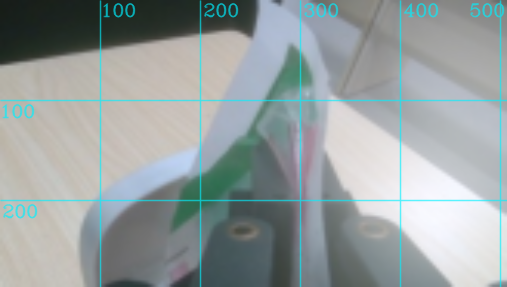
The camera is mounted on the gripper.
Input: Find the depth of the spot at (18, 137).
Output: The range from the camera to the spot at (18, 137) is 14.4 in.
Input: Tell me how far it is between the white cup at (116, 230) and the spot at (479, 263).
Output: The Euclidean distance from the white cup at (116, 230) to the spot at (479, 263) measures 15.1 in.
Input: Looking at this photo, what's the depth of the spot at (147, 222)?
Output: The depth at the spot at (147, 222) is 5.0 in.
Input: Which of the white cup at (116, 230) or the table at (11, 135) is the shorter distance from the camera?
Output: Out of the white cup at (116, 230) and the table at (11, 135), closest to the camera is the white cup.
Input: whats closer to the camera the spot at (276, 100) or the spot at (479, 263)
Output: Between the spot at (479, 263) and the spot at (276, 100), the nearer to the camera turns out to be the spot at (276, 100).
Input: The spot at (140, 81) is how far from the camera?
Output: The range from the camera to the spot at (140, 81) is 19.1 in.
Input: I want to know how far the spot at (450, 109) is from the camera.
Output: By my estimate, the spot at (450, 109) is 82.1 in from the camera.
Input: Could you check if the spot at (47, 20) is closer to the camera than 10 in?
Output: nope
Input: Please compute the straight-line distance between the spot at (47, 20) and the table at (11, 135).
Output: From the spot at (47, 20) to the table at (11, 135) it is 19.9 in.
